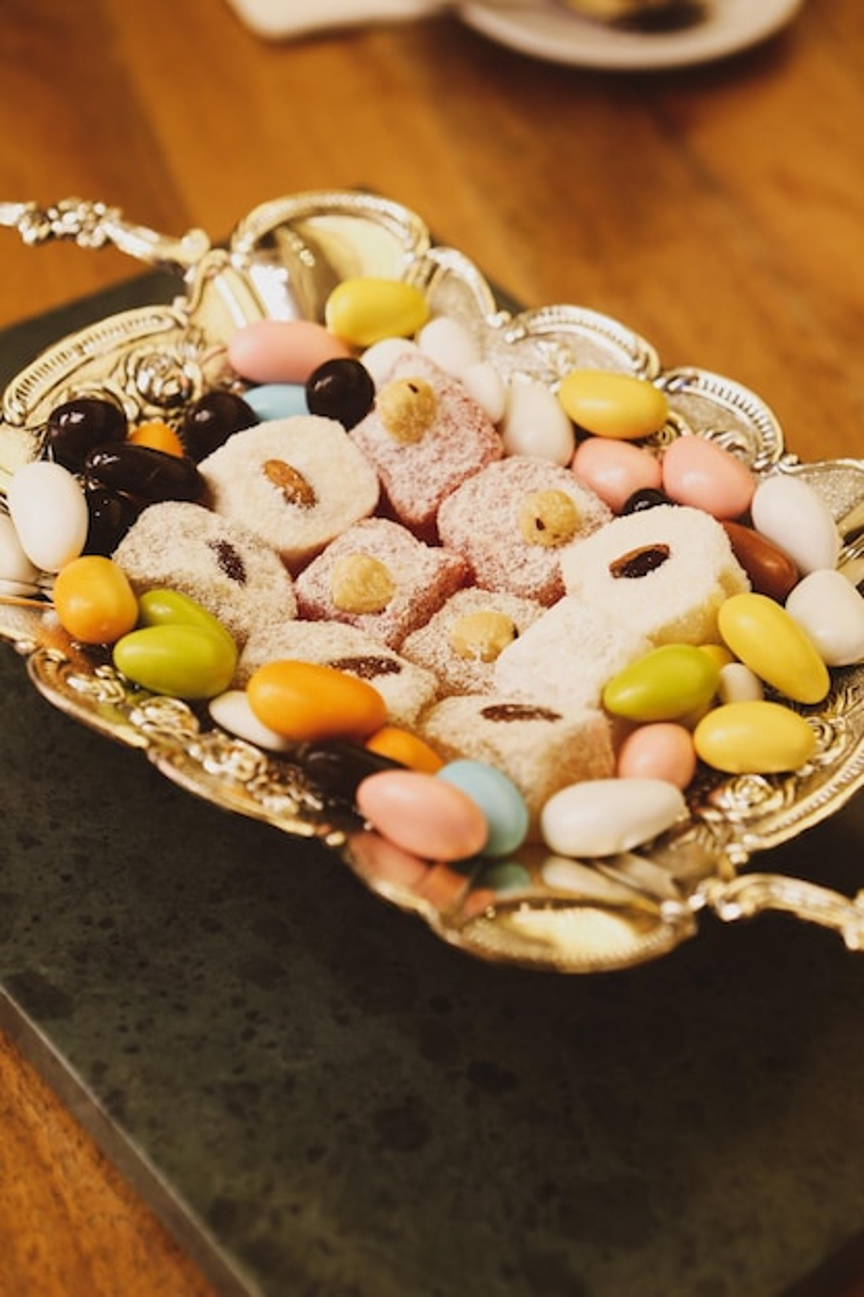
How much jaw opening does the sugar-coated almond @ (610, 815) require, in centimetres? Number only. 1.3
Sanity check: how long is the glossy black candy @ (144, 473) really, in centimetres? Number only. 2.6
I'd like the real length of the sugar-coated almond @ (610, 815), please. Report lengths in centimetres. Number only. 2.7
The brown candied almond @ (519, 713) — how long is it, in centimetres? Number only. 1.5
Which one is more in the foreground, the glossy black candy @ (144, 473) or the sugar-coated almond @ (610, 815)? sugar-coated almond
